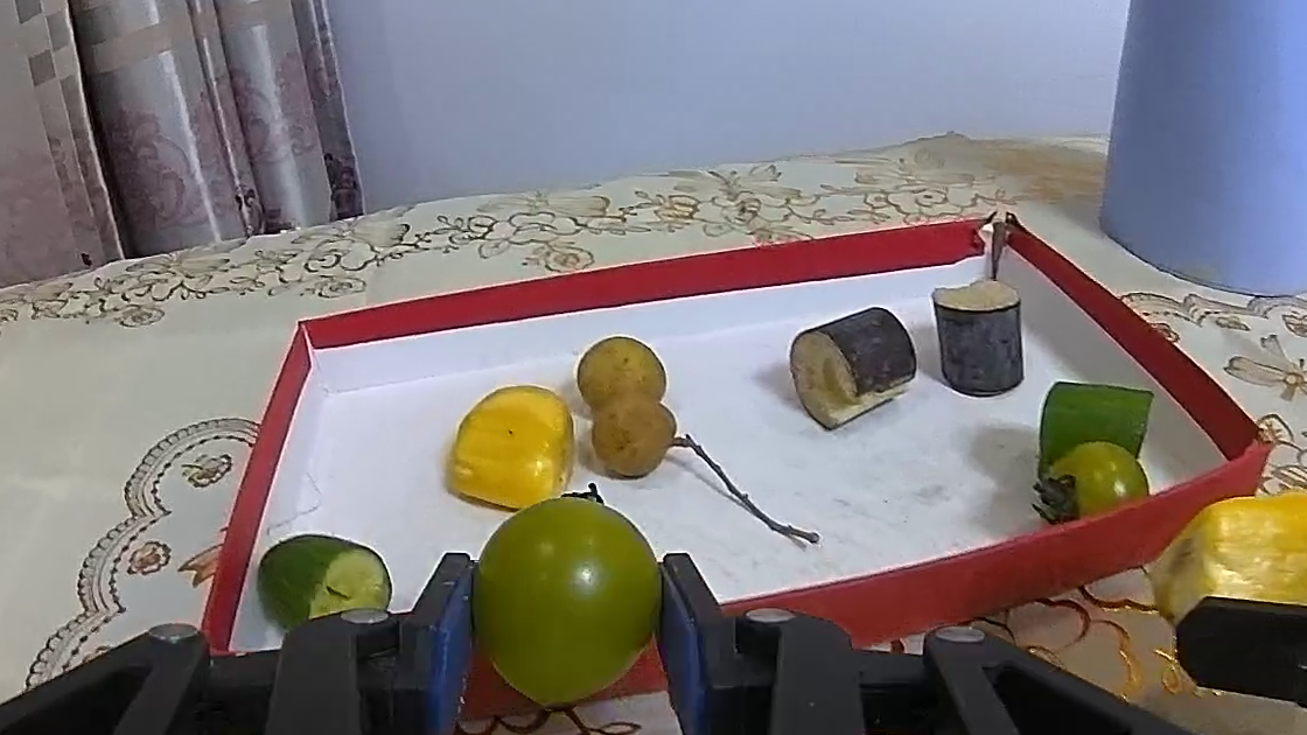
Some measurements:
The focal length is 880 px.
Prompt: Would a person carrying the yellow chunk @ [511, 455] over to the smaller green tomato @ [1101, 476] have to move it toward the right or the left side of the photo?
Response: right

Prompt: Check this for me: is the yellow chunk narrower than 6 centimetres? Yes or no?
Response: Yes.

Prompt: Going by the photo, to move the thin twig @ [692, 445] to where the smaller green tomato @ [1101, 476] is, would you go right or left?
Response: right

